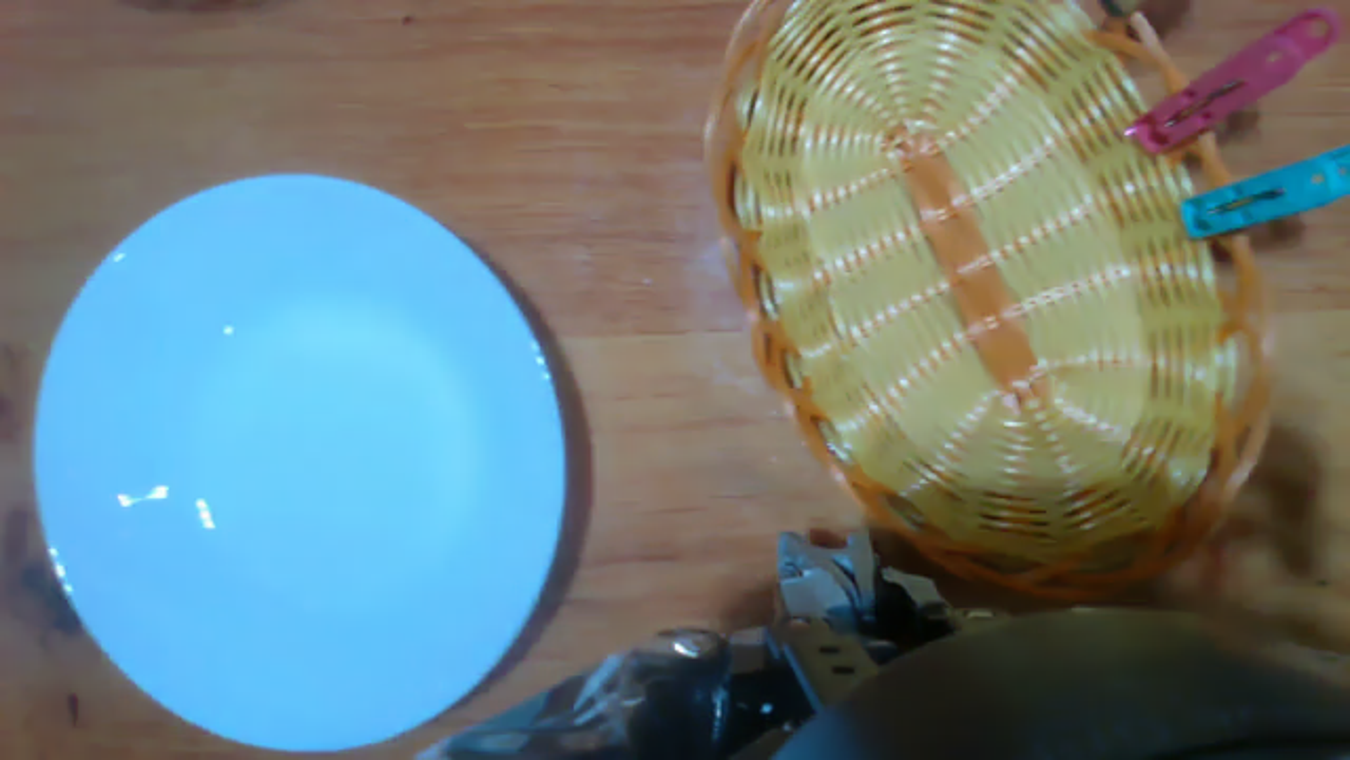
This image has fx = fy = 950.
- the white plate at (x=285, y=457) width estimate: 19.5cm.
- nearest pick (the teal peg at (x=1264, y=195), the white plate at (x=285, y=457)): The teal peg.
